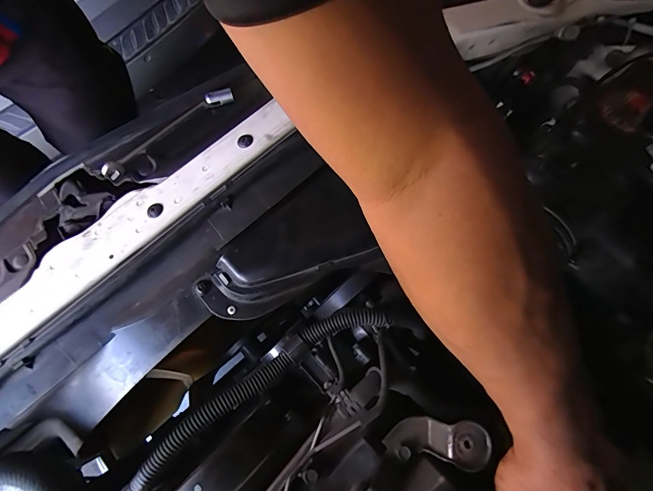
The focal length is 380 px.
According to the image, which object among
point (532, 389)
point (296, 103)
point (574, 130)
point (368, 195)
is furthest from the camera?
point (574, 130)

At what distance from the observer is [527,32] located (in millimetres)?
502

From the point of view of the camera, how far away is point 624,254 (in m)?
0.401

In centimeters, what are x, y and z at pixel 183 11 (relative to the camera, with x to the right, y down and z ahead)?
(-42.9, -69.9, 114.2)

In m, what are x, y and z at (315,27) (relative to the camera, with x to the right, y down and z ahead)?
(-0.005, -0.091, 0.160)

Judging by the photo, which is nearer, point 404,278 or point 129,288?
point 404,278

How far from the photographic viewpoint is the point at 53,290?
0.422 m

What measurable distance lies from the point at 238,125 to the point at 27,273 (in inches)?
11.84

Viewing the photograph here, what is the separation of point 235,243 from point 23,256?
0.277m

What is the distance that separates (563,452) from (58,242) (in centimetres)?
54.2

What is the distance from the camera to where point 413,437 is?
1.160 ft

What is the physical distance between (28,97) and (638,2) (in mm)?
843

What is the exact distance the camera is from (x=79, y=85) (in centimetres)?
57.4

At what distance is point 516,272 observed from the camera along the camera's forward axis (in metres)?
0.208

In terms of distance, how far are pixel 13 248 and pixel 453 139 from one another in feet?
1.686

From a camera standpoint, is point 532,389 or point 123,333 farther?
point 123,333

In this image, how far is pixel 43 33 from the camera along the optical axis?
499 mm

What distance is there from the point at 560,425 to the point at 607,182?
28.0 cm

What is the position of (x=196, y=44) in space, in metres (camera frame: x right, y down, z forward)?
(-0.480, -0.739, 1.410)

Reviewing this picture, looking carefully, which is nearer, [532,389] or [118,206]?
[532,389]

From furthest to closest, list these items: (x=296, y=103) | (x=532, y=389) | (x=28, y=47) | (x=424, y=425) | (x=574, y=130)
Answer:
(x=28, y=47) → (x=574, y=130) → (x=424, y=425) → (x=532, y=389) → (x=296, y=103)

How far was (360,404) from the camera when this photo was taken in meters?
0.340

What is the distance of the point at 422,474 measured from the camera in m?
0.321
